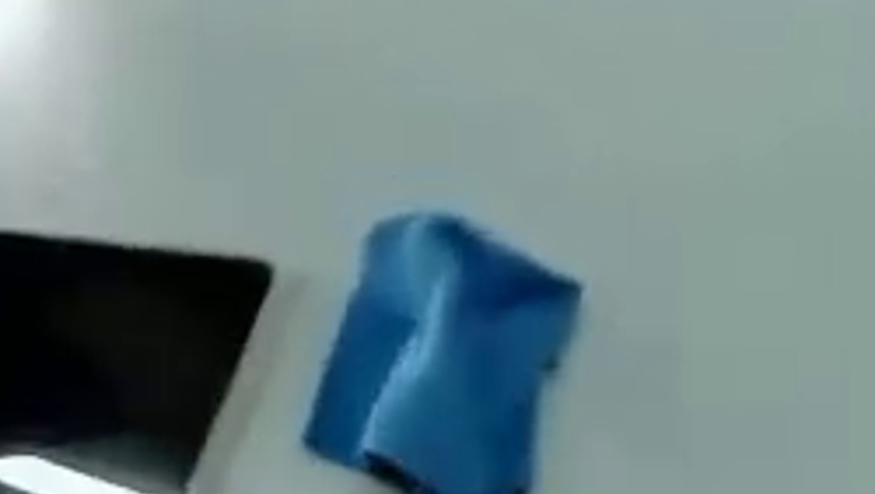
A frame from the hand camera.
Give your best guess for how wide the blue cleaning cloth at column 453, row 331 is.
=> 78 mm wide.
